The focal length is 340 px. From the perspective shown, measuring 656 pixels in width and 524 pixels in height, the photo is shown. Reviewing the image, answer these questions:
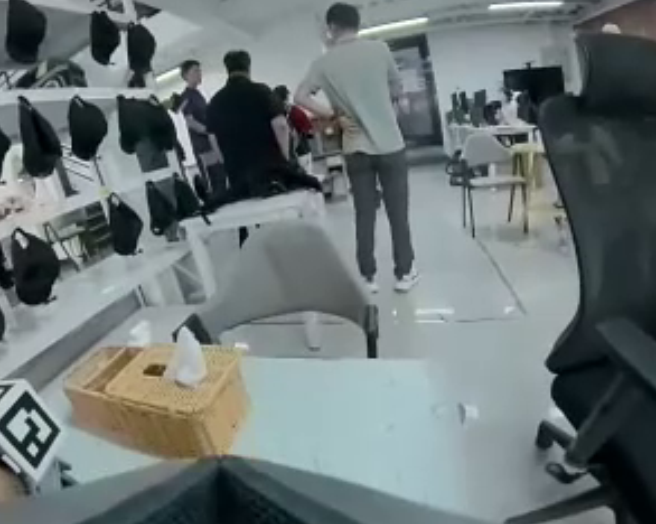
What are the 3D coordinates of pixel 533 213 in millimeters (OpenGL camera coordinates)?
(1973, 469, -3214)

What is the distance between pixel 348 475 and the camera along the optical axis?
0.347 metres

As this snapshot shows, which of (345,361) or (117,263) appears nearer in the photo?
(345,361)

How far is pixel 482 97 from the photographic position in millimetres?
4391

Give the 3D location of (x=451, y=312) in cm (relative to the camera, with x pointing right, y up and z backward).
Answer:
(69.6, -27.1, -194.0)

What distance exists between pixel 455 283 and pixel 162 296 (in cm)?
198.8

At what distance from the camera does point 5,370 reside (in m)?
0.680

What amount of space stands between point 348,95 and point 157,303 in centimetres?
183.5

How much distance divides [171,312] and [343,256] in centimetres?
159.7

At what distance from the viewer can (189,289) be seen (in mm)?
2531

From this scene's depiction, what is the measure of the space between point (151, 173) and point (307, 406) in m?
1.489

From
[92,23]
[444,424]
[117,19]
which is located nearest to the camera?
[444,424]

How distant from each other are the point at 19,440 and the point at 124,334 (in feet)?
6.526

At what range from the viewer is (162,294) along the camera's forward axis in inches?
86.06

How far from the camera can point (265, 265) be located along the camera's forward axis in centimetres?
99.0

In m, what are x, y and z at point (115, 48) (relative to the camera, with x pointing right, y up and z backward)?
(-0.881, 1.008, -1.200)

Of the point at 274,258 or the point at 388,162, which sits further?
the point at 388,162

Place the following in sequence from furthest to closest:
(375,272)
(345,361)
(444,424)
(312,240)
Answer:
(375,272) > (312,240) > (345,361) > (444,424)

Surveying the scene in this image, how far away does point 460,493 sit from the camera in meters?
0.306

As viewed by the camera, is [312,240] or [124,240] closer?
[312,240]

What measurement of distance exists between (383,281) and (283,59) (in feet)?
12.836

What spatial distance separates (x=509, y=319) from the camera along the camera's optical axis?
180.2cm

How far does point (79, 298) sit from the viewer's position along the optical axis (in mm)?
1101
